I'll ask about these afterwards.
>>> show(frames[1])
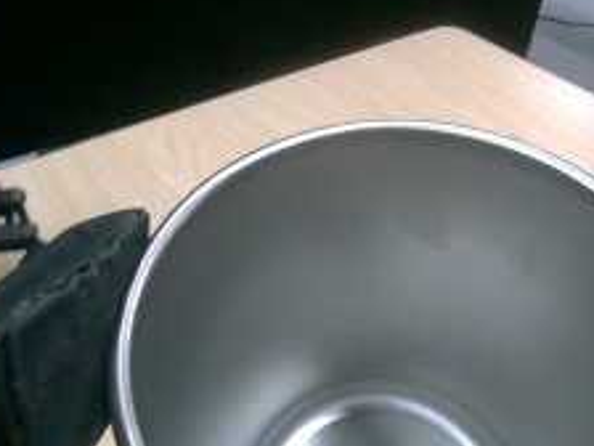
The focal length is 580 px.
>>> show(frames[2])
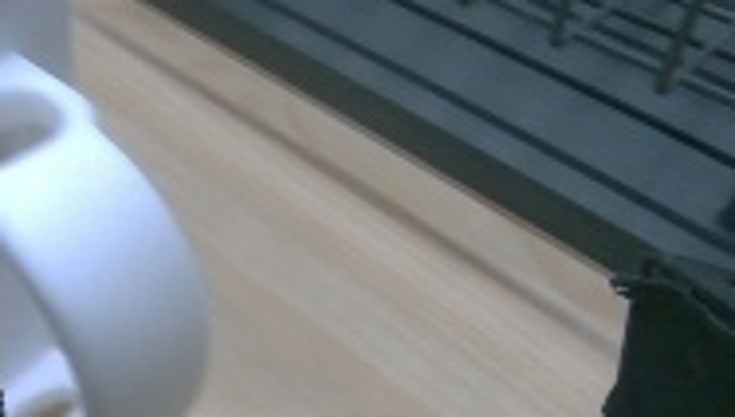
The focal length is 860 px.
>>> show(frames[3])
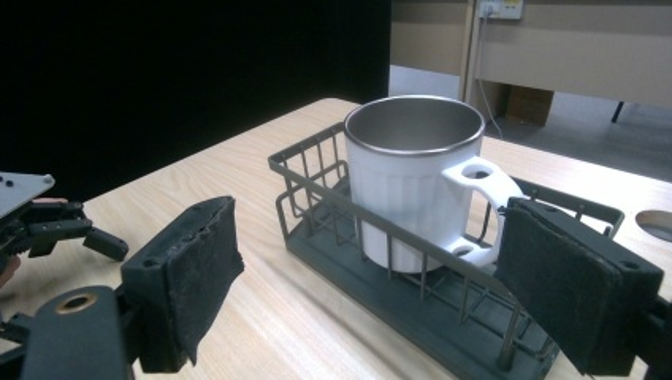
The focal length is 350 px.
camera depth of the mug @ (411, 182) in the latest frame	193 mm
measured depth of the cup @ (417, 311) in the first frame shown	112 mm
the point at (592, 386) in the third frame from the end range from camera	88 mm
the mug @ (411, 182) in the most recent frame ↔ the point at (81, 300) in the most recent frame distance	161 mm
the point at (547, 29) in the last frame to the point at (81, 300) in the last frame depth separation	1305 mm
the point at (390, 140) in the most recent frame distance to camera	262 mm
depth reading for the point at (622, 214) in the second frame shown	227 mm
